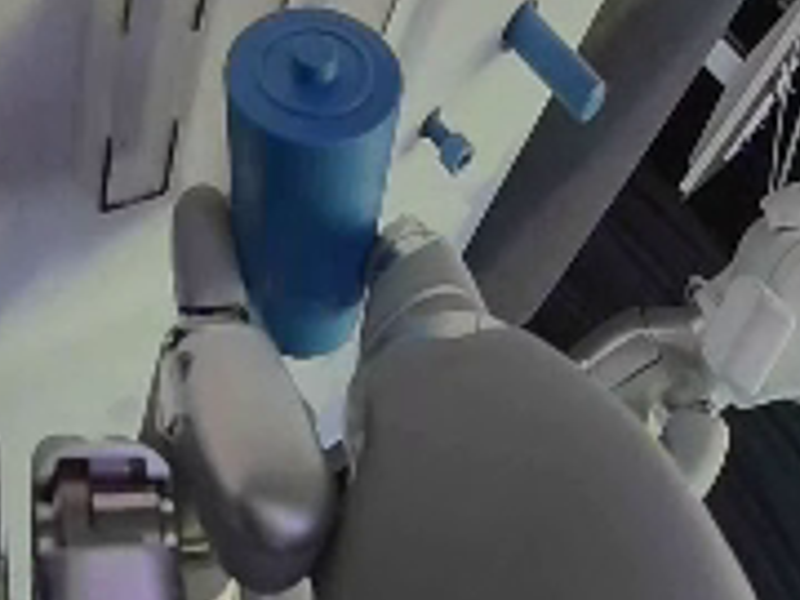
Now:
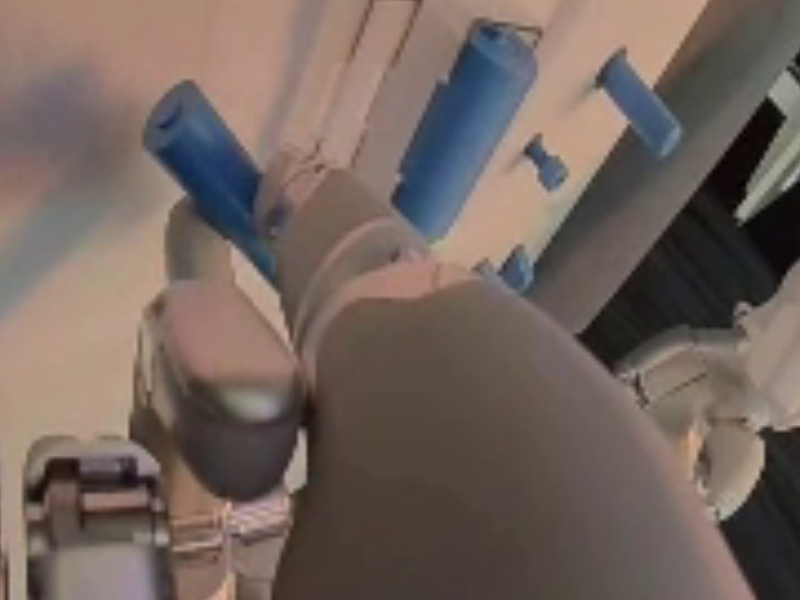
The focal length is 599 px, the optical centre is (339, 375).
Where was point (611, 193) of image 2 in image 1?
[540, 176]
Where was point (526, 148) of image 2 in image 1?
[423, 126]
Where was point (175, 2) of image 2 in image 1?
out of view
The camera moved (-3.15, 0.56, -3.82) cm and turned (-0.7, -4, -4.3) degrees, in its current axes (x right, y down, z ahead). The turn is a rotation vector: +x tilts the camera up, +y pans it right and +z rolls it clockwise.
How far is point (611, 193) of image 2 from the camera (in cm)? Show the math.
Match in image 1: (540, 176)
Lens distortion: too large to triangulate
Estimated depth ≈ 44.6 cm
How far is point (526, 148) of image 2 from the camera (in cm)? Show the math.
Match in image 1: (423, 126)
Lens distortion: too large to triangulate
Estimated depth ≈ 25.7 cm
